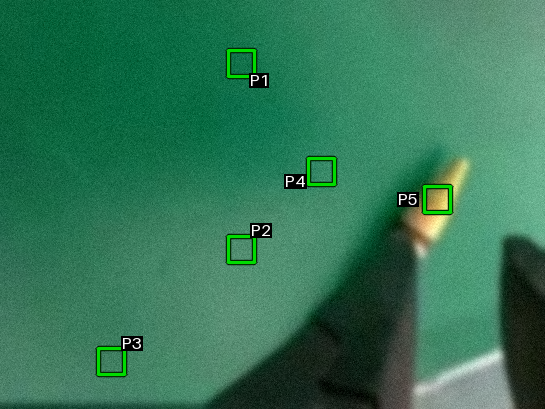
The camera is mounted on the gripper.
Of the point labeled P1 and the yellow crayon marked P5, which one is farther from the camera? the yellow crayon marked P5
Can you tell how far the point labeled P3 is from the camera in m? about 0.123 m
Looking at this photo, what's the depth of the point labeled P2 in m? about 0.125 m
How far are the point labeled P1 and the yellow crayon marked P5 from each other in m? about 0.050 m
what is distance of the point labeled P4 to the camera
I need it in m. about 0.125 m
